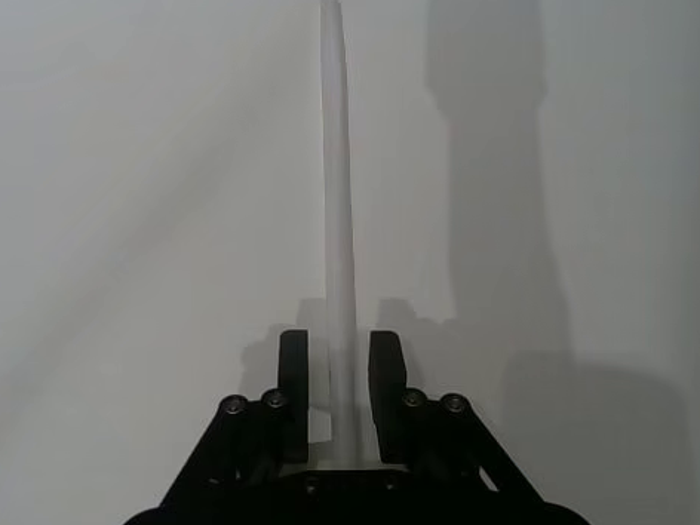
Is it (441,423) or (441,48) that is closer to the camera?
(441,423)

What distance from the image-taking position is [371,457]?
181 mm

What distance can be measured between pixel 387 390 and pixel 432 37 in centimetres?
15.2

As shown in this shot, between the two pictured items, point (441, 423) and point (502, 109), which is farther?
point (502, 109)

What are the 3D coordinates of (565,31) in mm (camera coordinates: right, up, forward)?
(92, 98, 247)

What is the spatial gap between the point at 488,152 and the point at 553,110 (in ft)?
0.115

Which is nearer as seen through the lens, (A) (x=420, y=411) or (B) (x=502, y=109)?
(A) (x=420, y=411)

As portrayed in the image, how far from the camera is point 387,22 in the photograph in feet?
0.795

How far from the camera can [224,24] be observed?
23.7 centimetres

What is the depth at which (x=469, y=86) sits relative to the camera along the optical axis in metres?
0.230

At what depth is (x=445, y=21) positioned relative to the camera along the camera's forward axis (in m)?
0.245

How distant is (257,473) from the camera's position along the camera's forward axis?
147 mm

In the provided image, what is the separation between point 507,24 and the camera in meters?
0.246

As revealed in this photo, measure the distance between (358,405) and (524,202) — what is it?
0.301ft

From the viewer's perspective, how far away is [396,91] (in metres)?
0.227

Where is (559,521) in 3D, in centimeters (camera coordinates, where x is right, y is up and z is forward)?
(3.9, -4.8, 11.2)

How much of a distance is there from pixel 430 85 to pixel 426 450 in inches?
5.61

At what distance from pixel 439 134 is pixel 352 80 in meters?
0.041

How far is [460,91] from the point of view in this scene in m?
0.229

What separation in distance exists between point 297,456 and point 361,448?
1.25 inches

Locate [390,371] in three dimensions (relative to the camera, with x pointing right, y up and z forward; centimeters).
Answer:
(1.1, -3.1, 16.7)
